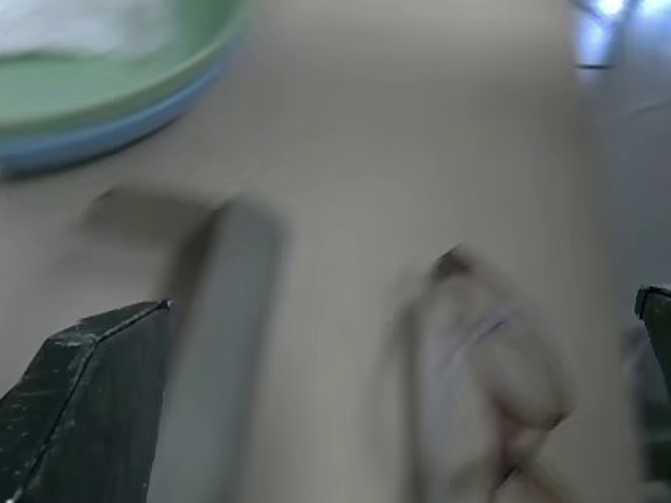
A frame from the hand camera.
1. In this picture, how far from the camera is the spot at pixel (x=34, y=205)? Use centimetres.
Looks like 20.4 cm.
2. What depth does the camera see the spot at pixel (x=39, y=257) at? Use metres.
That's 0.192 m.
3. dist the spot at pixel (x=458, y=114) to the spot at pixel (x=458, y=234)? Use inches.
2.7 in
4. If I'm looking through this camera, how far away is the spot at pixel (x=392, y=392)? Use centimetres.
I'd estimate 18.7 cm.
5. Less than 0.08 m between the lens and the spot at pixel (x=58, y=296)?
No
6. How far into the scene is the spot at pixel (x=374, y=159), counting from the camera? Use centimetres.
The spot at pixel (x=374, y=159) sits about 24.8 cm away.
